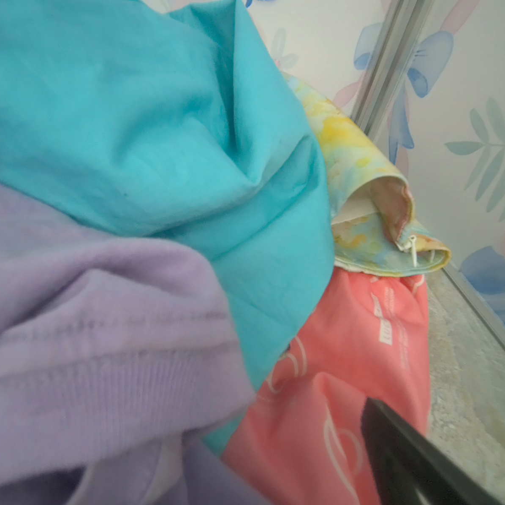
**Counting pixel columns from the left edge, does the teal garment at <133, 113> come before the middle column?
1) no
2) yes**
2

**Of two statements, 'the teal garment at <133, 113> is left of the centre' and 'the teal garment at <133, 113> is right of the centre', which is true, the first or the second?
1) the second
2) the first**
2

